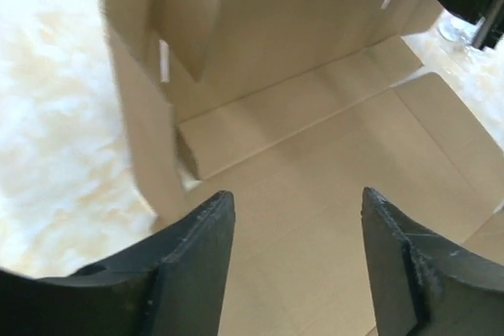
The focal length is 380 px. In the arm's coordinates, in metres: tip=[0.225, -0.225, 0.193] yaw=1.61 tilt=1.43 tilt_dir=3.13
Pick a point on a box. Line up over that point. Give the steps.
Box: pixel (264, 63)
Where the gripper would land: (230, 289)
Gap right in the image ≈ 0.007 m
Gap up in the image ≈ 0.190 m
Image right, in the arm's axes = (cos(yaw), sin(yaw)) = (cos(1.61), sin(1.61)) = (-0.039, 0.999)
Image up, in the arm's axes = (-sin(yaw), cos(yaw)) = (-0.999, -0.039)
Move = gap right · image right + gap up · image up = 0.007 · (-0.039, 0.999) + 0.190 · (-0.999, -0.039) = (-0.190, 0.000) m
Target = tip + move = (0.225, -0.225) + (-0.190, 0.000) = (0.035, -0.225) m
Length of the move = √((-0.190)² + 0.000²) = 0.190 m
Lined up to begin with (within 0.02 m)? 0.190 ≥ 0.02, so no
